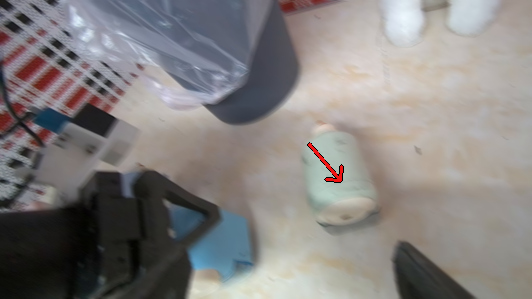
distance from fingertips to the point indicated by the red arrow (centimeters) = 7.9
